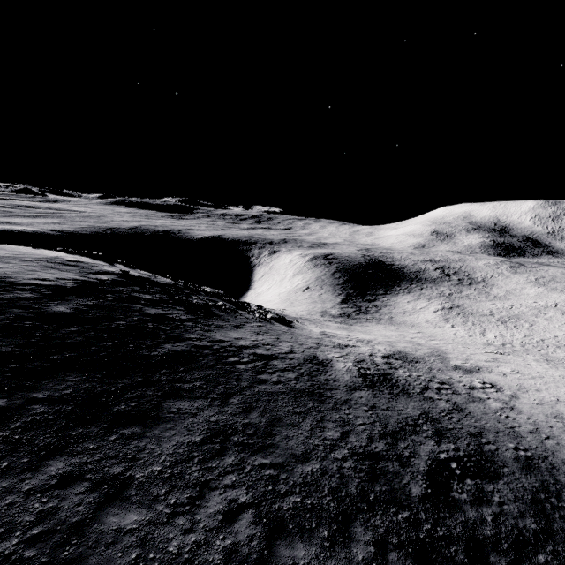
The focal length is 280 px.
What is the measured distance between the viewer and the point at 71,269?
793 inches

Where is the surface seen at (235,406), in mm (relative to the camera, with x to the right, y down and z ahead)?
(-1907, 5008, 11406)

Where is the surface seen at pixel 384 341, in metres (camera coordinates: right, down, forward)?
(11.88, 6.84, 32.91)

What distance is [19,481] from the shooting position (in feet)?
22.0

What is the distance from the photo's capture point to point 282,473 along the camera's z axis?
9039 mm

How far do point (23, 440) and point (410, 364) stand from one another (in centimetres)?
2253

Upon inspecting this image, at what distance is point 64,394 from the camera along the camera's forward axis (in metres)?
9.47

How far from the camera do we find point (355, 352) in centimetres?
2231

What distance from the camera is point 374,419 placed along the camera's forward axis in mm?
13258

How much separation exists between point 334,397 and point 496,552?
7.25 m

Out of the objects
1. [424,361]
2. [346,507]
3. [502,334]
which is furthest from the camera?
[502,334]

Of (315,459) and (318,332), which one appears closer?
(315,459)

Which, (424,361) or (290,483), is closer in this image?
(290,483)

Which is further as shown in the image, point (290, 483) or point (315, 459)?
point (315, 459)

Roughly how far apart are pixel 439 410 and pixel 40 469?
1699 centimetres

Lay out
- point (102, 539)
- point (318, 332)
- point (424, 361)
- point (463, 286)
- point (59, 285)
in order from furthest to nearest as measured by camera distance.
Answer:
point (463, 286) > point (318, 332) > point (424, 361) > point (59, 285) > point (102, 539)

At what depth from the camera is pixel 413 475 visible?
34.6ft

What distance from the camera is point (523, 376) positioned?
76.1 feet

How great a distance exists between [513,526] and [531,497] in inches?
89.2

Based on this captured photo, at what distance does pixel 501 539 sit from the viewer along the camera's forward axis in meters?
8.88

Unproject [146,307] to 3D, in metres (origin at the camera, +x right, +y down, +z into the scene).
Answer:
(-8.54, 1.58, 17.69)

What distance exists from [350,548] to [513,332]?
168 feet

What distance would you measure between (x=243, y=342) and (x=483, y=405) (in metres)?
15.0
